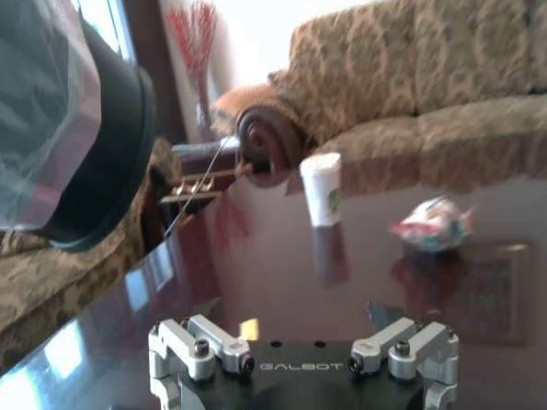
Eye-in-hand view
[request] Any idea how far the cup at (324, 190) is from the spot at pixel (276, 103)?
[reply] Approximately 1.05 meters.
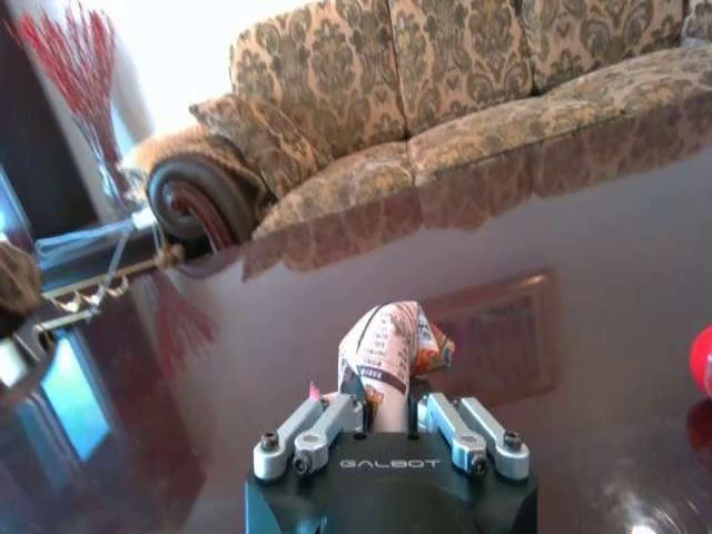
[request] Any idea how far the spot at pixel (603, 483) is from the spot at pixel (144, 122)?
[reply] Approximately 2.42 meters.
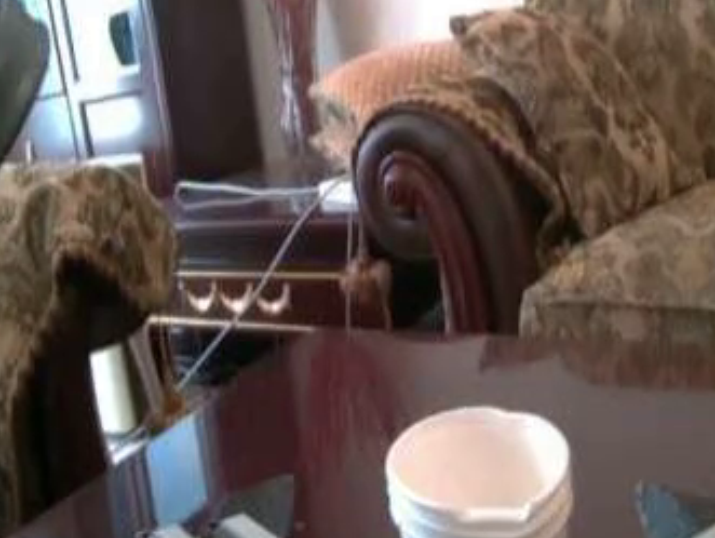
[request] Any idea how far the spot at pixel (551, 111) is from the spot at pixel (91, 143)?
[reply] Approximately 1.74 meters.
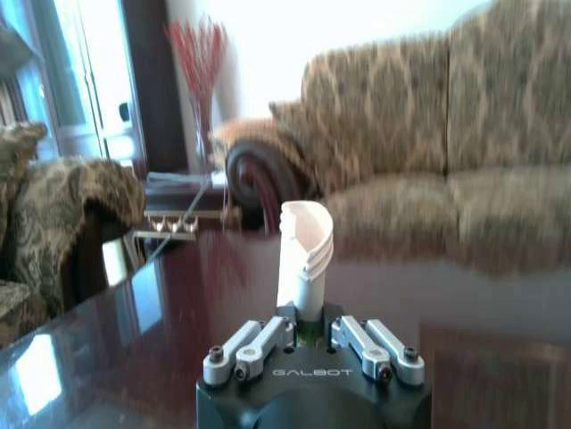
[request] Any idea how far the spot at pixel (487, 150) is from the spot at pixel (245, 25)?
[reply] Approximately 1.62 meters.
